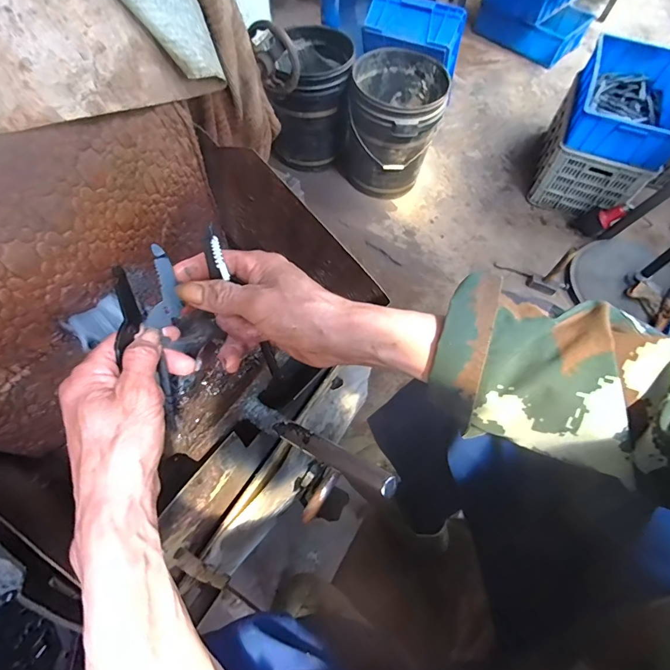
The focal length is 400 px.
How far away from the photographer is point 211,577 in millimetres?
432

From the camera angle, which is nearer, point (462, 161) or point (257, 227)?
point (257, 227)

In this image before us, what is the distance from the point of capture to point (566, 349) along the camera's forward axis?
0.272 metres

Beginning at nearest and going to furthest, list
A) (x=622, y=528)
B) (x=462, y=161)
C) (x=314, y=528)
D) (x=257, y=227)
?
(x=622, y=528) → (x=257, y=227) → (x=314, y=528) → (x=462, y=161)

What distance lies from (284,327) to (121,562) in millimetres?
169

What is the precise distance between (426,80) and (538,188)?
2.182ft

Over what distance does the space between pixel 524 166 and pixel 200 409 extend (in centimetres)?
209.3

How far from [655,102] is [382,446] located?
1950 millimetres

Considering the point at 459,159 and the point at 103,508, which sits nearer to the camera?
the point at 103,508

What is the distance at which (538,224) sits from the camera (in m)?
1.757

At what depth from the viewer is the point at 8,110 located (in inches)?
12.76

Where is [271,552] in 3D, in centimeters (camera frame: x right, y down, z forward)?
(-17.8, 61.1, 111.1)

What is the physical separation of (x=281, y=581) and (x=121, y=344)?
105.8 centimetres

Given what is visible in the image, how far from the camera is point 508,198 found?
6.047 feet

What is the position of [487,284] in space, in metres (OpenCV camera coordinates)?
(0.111, -0.037, 0.294)

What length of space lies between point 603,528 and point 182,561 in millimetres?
384

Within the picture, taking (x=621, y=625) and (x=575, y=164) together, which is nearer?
(x=621, y=625)

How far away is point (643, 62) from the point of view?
1.651 m

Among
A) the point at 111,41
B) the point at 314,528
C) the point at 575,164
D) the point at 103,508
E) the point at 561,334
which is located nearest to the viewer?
the point at 103,508

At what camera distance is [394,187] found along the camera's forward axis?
1.727 metres

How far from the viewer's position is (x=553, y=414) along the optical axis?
275mm

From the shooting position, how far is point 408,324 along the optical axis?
290 mm

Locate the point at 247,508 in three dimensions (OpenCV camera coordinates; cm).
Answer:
(-10.3, 20.5, 46.6)
